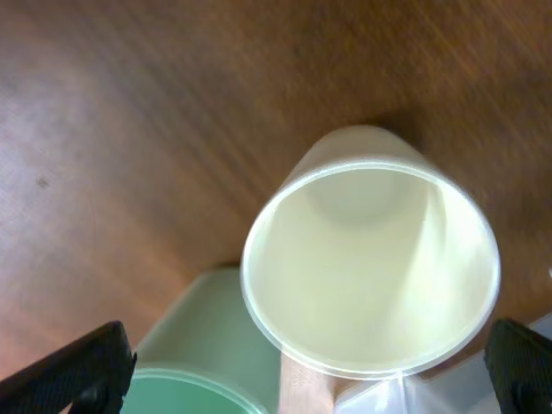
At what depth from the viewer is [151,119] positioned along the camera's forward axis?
191mm

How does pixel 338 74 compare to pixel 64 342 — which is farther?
pixel 64 342

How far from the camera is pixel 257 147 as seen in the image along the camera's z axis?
187mm

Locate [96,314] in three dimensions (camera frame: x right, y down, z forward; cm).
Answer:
(-11.8, 7.1, 25.7)

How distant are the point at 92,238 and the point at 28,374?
172 millimetres

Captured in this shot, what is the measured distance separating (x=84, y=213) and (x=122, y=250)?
29 millimetres

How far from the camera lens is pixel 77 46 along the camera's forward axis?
0.182 m

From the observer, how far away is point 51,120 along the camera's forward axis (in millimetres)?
201

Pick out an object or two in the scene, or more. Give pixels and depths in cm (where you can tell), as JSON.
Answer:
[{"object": "cream cup", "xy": [372, 270]}, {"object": "green cup", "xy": [191, 374], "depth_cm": 14.1}]

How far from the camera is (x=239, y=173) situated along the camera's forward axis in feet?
0.637

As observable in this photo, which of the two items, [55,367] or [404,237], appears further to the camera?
[404,237]

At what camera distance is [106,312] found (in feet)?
0.836

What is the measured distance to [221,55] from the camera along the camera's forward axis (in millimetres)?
171

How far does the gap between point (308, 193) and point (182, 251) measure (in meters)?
0.085

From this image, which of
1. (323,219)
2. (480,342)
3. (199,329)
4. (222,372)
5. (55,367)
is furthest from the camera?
(480,342)

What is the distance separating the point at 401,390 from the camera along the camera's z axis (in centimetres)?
23.0

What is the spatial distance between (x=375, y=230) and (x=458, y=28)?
0.320 feet

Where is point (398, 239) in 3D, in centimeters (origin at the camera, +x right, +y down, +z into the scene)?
(5.9, 1.6, 17.5)
